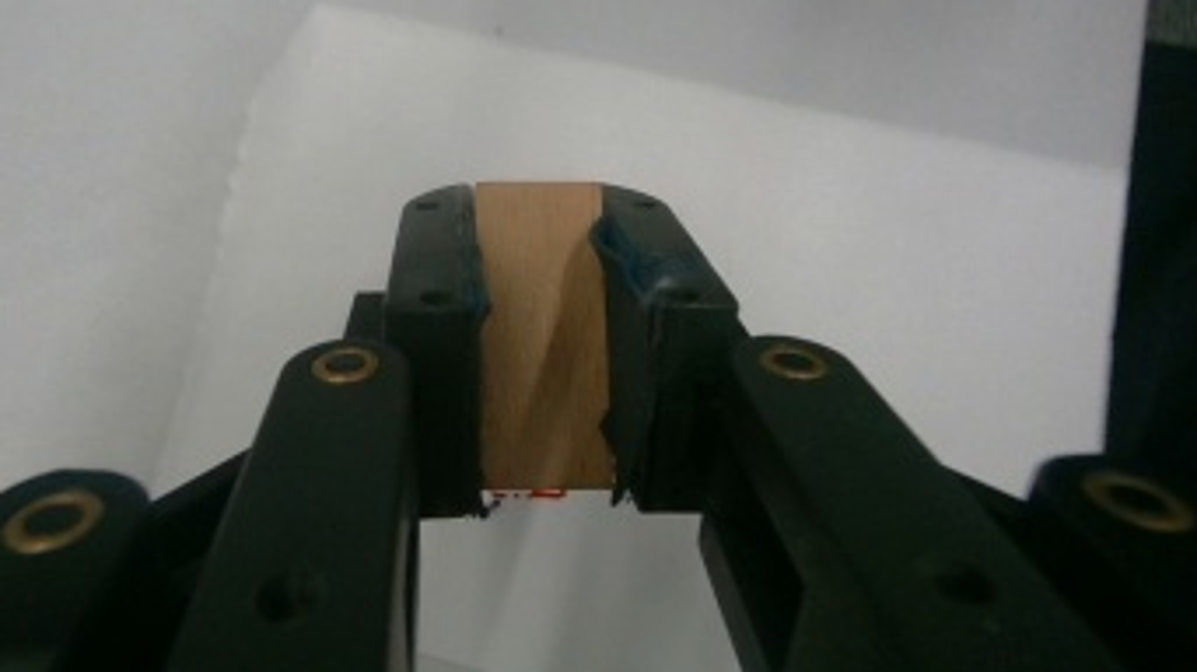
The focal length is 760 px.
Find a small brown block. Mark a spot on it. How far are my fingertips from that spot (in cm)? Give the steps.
Where the fingertips would meet: pixel (524, 268), depth: about 10.8 cm
Small brown block: pixel (544, 341), depth: about 9.8 cm
Forward = object depth - fingertip depth = 9.8 - 10.8 = -1.0 cm
Right of the fingertips: about 0.2 cm
Down from the fingertips: about 1.0 cm
Straight-line distance = sqrt(forward^2 + right^2 + down^2) = sqrt((-1.0)^2 + 0.2^2 + 1.0^2) = 1.4 cm
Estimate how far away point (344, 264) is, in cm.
13.7
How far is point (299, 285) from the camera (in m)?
0.14
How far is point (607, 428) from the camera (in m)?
0.10
